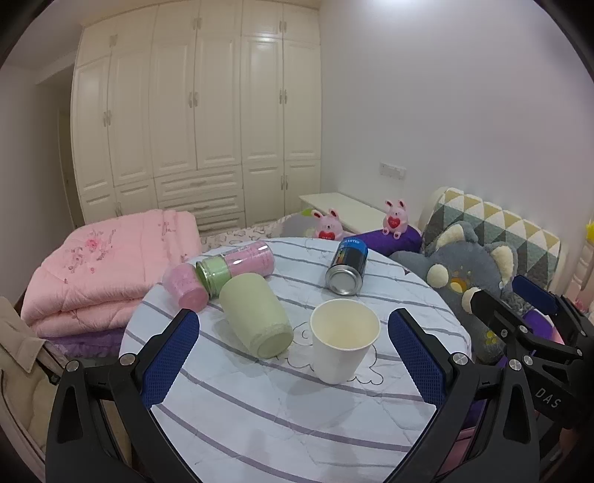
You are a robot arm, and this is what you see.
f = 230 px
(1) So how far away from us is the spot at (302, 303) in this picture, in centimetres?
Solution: 37.0
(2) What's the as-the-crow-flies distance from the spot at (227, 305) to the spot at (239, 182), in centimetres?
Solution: 182.8
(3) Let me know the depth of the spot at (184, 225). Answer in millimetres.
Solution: 1274
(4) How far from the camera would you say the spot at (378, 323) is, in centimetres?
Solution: 21.3
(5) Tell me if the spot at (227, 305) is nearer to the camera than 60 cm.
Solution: yes
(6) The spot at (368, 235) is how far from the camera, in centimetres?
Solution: 92.4
